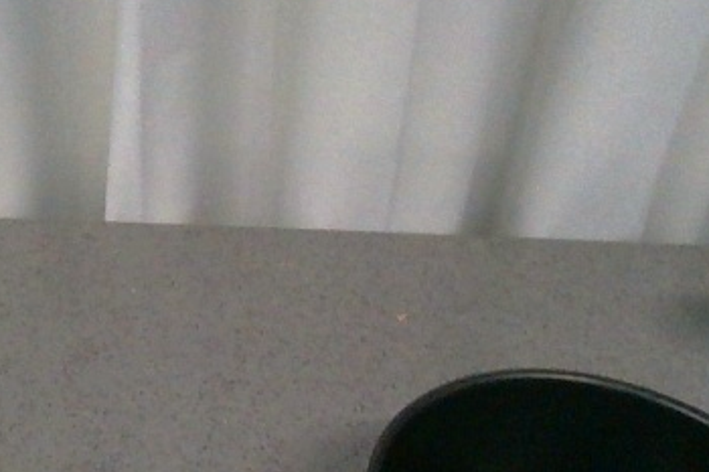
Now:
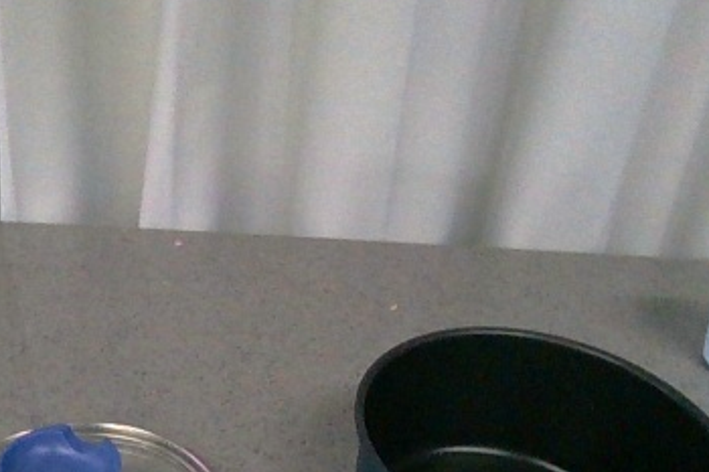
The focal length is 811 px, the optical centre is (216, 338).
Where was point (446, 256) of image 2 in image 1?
[460, 249]
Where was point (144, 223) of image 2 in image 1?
[111, 214]
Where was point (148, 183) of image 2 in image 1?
[113, 170]
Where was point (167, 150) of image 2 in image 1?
[133, 133]
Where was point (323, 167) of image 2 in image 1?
[316, 148]
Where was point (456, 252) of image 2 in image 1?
[471, 244]
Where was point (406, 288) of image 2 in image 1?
[414, 291]
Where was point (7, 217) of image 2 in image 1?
out of view
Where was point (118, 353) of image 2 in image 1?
[76, 385]
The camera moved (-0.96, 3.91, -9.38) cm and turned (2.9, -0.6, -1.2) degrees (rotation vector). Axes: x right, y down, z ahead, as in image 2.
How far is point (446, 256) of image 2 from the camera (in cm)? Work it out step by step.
Same point in image 1: (460, 249)
Lens distortion: small
With the camera's turn undone = (460, 249) rotated by (-2.9, 0.6, 1.2) degrees = (470, 295)
Shift in y = 295 − 256 = 39 px
Pixels from centre = 295 − 338 = -43 px
Depth = (focal length × move down − pixels from centre × move ahead) / shift = (811 × 3.91 − (-43) × (-9.38)) / 39 = (3171.01 − 403.34) / 39 = 2767.67 / 39 = 71.0 cm
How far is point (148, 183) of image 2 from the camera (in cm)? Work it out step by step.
Same point in image 1: (113, 170)
Lens distortion: small
With the camera's turn undone = (113, 170) rotated by (-2.9, 0.6, 1.2) degrees = (126, 211)
Shift in y = 211 − 183 = 28 px
Pixels from centre = 211 − 338 = -127 px
Depth = (focal length × move down − pixels from centre × move ahead) / shift = (811 × 3.91 − (-127) × (-9.38)) / 28 = (3171.01 − 1191.26) / 28 = 1979.75 / 28 = 70.7 cm
